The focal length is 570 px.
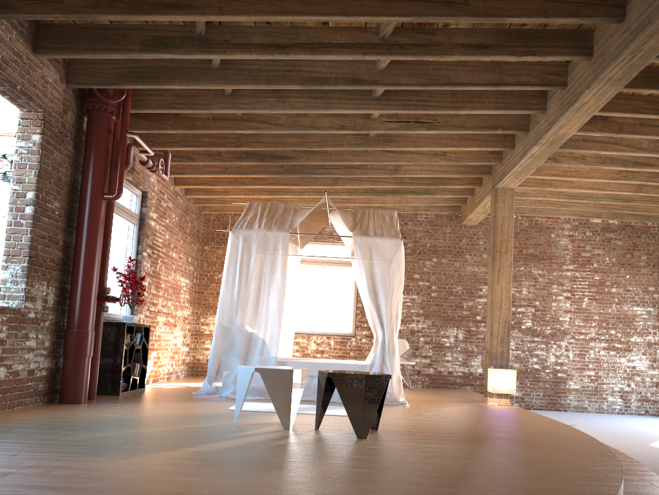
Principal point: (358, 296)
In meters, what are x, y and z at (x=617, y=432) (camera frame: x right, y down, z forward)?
(3.63, 1.90, 7.92)

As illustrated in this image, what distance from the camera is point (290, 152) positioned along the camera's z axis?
312 inches

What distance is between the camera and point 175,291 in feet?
30.8

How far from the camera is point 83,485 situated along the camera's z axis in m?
2.59

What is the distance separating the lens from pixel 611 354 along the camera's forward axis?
10771mm

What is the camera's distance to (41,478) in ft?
8.77

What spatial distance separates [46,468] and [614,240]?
1059 centimetres

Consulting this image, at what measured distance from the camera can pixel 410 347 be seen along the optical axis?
10.7m

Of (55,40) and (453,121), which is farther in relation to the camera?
(453,121)

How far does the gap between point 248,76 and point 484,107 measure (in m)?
2.54

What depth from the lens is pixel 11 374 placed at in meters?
4.89

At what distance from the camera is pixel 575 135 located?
7422mm

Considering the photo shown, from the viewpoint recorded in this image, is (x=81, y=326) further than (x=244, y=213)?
No

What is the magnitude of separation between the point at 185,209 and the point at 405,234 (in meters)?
4.06

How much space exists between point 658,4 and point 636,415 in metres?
8.52

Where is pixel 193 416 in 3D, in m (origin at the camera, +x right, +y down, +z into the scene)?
(-1.47, 1.07, 5.08)

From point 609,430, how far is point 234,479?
6803 millimetres

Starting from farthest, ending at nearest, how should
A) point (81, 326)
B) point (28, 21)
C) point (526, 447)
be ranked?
point (81, 326)
point (28, 21)
point (526, 447)

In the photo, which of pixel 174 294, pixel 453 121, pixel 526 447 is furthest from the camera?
pixel 174 294

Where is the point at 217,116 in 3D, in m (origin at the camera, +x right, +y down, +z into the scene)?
(-1.68, -2.14, 6.73)

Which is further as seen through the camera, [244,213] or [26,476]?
[244,213]

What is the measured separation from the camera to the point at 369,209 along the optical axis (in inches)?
322

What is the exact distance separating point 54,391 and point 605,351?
30.4 feet
